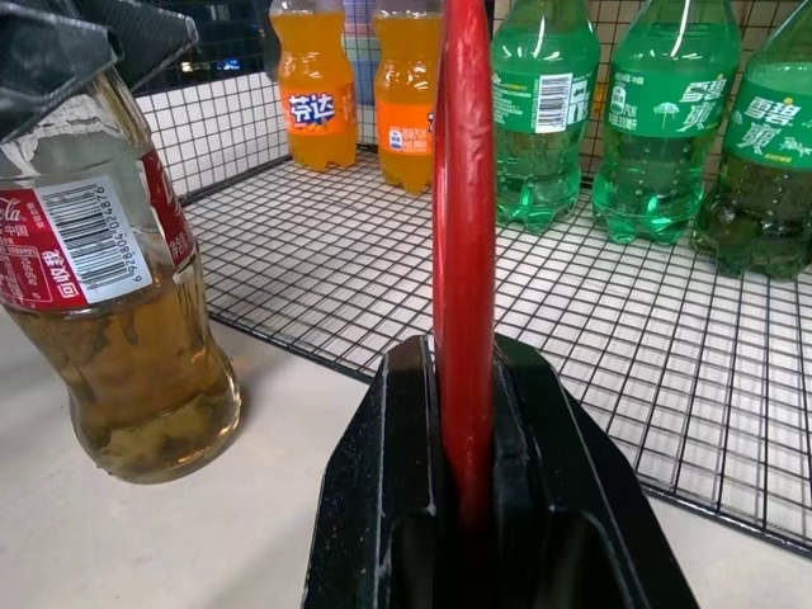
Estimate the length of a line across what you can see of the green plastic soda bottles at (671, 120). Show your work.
Physical span ~ 5.9 cm
Endpoints: (605, 111), (719, 128)
Apparent span = sqrt((719 - 605)**2 + (128 - 111)**2) = 115 px
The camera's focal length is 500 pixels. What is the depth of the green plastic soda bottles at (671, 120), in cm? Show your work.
Distance = focal length * physical span / apparent span = 500 * 5.9 / 115 = 25.7 cm
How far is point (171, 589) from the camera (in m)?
0.145
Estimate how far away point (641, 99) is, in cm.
26.0
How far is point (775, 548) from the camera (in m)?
0.147
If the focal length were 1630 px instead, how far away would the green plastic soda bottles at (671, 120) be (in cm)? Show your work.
Distance = focal length * physical span / apparent span = 1630 * 5.9 / 115 = 83.6 cm
